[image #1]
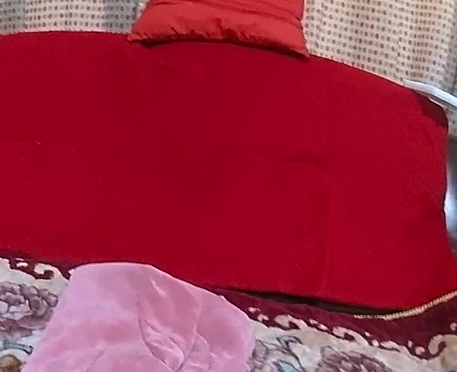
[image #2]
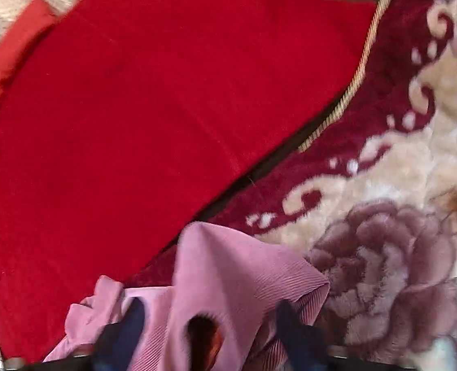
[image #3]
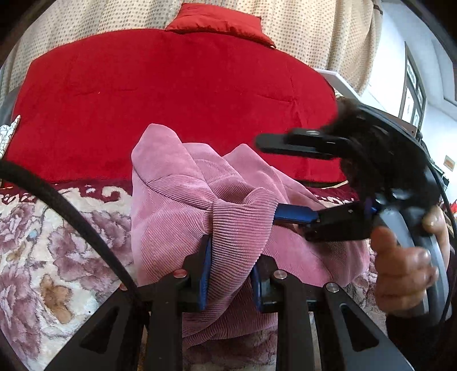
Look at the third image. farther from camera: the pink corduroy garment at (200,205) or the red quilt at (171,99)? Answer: red quilt
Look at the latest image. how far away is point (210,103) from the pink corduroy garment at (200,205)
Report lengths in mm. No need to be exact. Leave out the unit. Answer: 374
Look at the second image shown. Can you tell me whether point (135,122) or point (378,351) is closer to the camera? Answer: point (378,351)
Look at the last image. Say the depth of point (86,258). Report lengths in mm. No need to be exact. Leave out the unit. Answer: 147
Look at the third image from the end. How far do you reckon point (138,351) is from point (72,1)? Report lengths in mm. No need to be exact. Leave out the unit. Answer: 1031
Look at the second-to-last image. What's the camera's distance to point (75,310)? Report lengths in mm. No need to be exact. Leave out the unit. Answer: 290
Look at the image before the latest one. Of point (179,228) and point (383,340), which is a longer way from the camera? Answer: point (179,228)
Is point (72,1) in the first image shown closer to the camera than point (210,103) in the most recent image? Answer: No
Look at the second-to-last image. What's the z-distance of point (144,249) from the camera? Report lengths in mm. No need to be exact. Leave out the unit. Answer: 337
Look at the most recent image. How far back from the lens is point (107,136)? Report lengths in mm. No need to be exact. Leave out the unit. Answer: 325
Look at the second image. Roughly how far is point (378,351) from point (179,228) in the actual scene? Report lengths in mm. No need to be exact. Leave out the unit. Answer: 278
